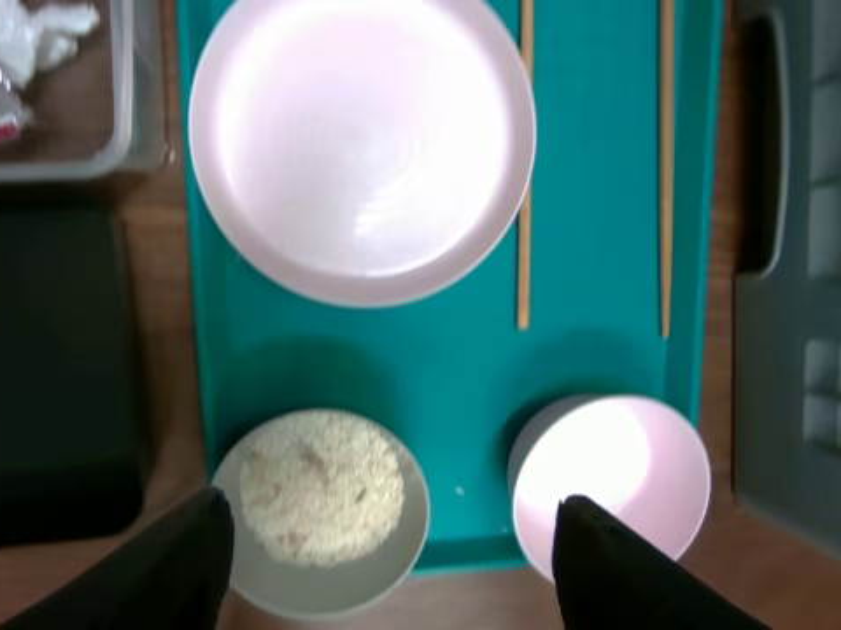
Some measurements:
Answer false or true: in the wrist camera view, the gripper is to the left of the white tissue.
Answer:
false
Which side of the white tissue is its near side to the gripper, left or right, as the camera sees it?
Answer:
right
